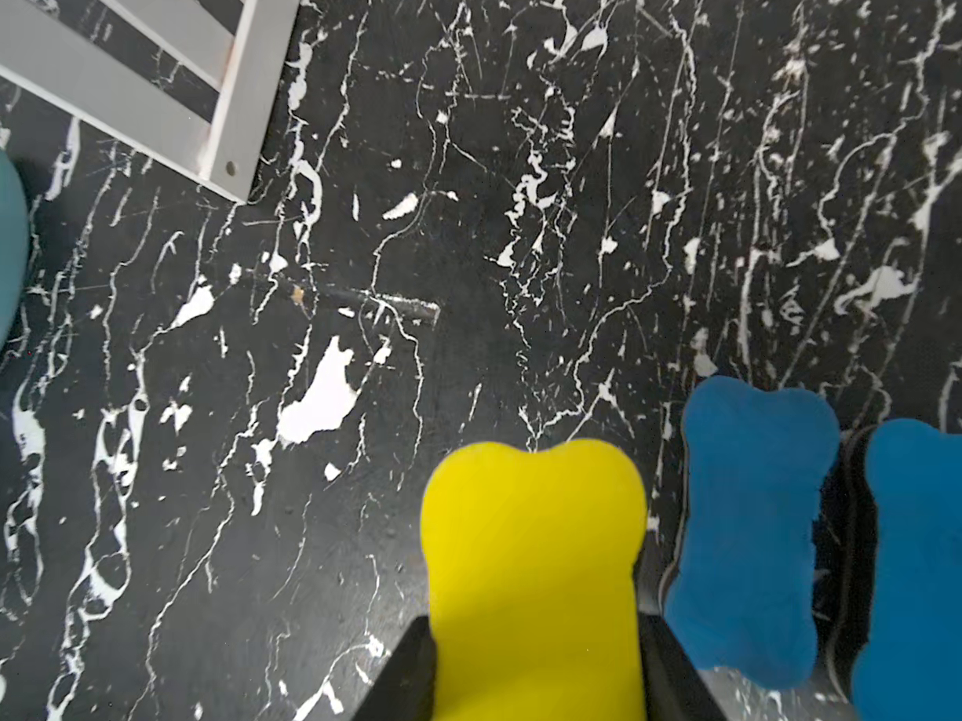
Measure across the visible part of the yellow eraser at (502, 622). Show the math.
Actual size: about 3.3 cm
Edges: (431, 622), (636, 622)
Size in pixels = 636 - 431 = 205 px
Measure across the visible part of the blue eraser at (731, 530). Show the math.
Actual size: about 3.2 cm
Edges: (681, 526), (812, 539)
Size in pixels = sqrt((812 - 681)^2 + (539 - 526)^2) = 132 px
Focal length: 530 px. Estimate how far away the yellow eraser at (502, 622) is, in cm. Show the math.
Depth = focal length * actual size / size in pixels = 530 * 3.3 / 205 = 8.5 cm
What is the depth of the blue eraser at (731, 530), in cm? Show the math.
Depth = focal length * actual size / size in pixels = 530 * 3.2 / 132 = 12.8 cm
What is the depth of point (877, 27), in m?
0.168
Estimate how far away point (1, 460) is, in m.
0.238
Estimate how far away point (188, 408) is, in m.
0.215
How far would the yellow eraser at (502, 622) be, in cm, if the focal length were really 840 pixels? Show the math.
Depth = focal length * actual size / size in pixels = 840 * 3.3 / 205 = 13.5 cm
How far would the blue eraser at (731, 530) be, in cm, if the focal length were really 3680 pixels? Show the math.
Depth = focal length * actual size / size in pixels = 3680 * 3.2 / 132 = 89.2 cm
